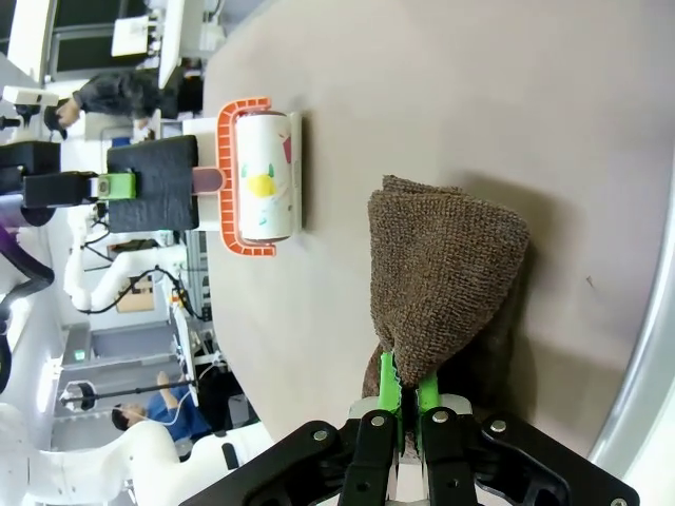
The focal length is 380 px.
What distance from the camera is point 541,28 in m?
0.12

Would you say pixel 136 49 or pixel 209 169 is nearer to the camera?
pixel 209 169

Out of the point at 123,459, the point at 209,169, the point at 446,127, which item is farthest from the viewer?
the point at 123,459

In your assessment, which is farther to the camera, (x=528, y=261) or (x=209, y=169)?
(x=209, y=169)

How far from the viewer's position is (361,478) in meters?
0.08

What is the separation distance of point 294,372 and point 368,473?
1.109ft

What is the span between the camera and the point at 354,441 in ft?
0.31

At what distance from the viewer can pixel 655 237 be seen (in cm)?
9.9

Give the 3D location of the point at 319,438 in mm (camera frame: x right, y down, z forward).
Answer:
(-3, 47, 96)

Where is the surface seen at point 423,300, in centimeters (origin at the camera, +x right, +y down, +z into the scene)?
(3.0, 1.2, 12.5)

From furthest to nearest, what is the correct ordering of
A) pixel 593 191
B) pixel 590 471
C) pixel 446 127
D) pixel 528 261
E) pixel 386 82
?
pixel 386 82 → pixel 446 127 → pixel 528 261 → pixel 593 191 → pixel 590 471

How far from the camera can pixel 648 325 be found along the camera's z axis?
85 mm

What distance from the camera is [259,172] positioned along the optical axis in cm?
29.3

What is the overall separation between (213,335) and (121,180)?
6.788 feet

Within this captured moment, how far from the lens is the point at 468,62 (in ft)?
0.53

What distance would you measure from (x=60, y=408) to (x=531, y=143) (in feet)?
16.66

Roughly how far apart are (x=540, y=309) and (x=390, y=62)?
164 millimetres

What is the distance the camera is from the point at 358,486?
77 millimetres

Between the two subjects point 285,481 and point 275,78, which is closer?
point 285,481

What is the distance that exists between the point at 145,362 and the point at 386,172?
17.434 feet

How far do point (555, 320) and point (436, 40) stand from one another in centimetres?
15.1

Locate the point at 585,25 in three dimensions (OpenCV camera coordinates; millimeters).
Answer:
(98, -92, 104)

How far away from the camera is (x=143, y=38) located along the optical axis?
3650 millimetres
